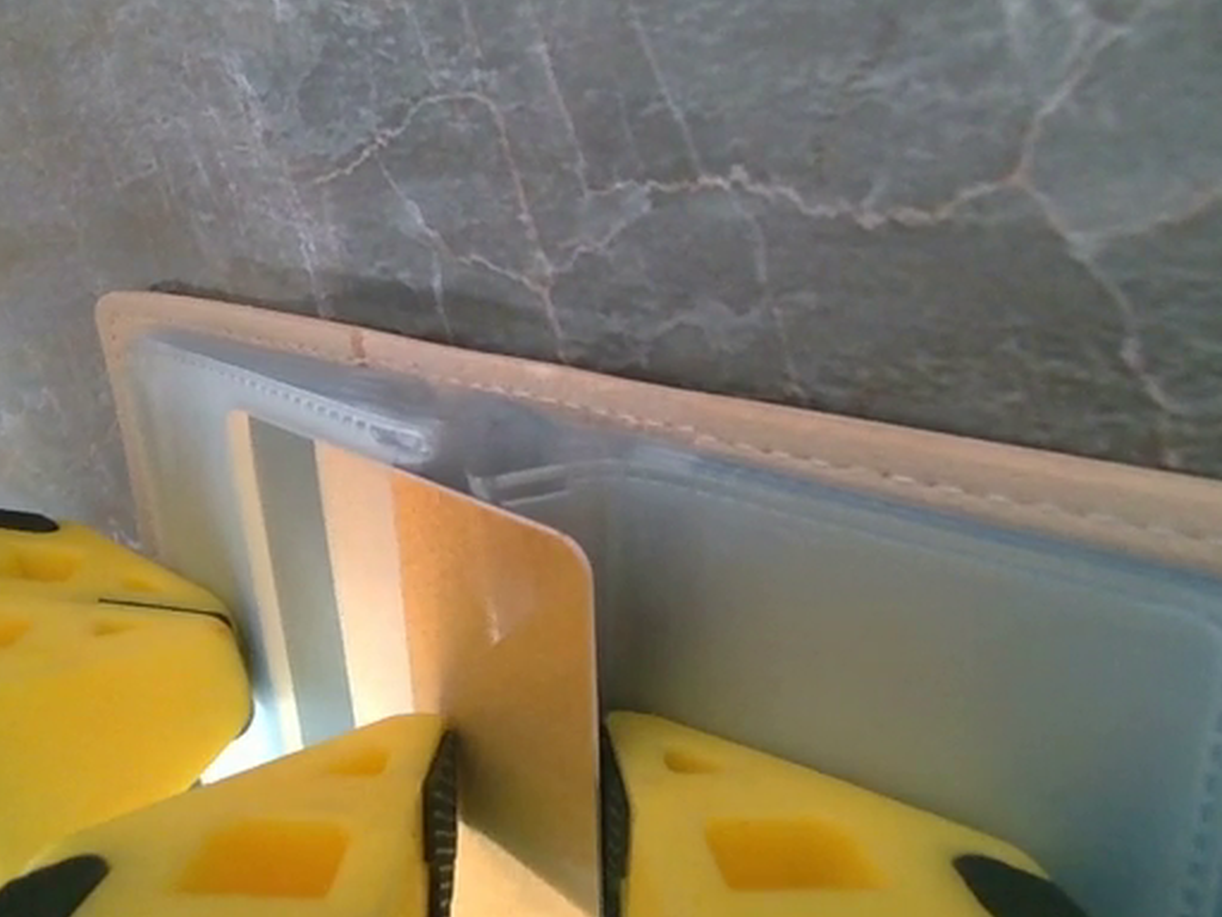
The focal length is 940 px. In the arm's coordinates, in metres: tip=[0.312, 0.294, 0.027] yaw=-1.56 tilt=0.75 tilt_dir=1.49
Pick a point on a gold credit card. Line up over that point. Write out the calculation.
Gold credit card: at (497, 614)
Spot straight below the gripper: (528, 754)
Gap right in the image ≈ -0.001 m
Gap up in the image ≈ 0.018 m
Image right, in the arm's axes = (cos(yaw), sin(yaw)) = (cos(-1.56), sin(-1.56)) = (0.011, -1.000)
Image up, in the arm's axes = (-sin(yaw), cos(yaw)) = (1.000, 0.011)
Move = gap right · image right + gap up · image up = -0.001 · (0.011, -1.000) + 0.018 · (1.000, 0.011) = (0.018, 0.001) m
Target = tip + move = (0.312, 0.294) + (0.018, 0.001) = (0.330, 0.295) m
Length of the move = √(0.018² + 0.001²) = 0.018 m
Lined up before the move (within 0.02 m)? 0.018 < 0.02, so yes
